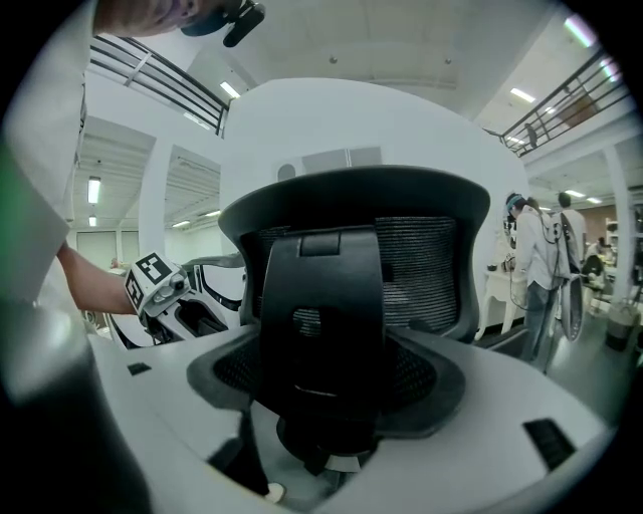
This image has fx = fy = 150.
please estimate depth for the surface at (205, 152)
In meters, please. I'd estimate 1.498 meters.
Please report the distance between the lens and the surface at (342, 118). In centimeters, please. Close to 117.5 centimeters.
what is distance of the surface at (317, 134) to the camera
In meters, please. 1.257 meters, roughly.
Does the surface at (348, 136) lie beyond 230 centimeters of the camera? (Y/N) N
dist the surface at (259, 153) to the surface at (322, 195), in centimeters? Around 194.8 centimeters.
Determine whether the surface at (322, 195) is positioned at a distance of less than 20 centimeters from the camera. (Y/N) Y
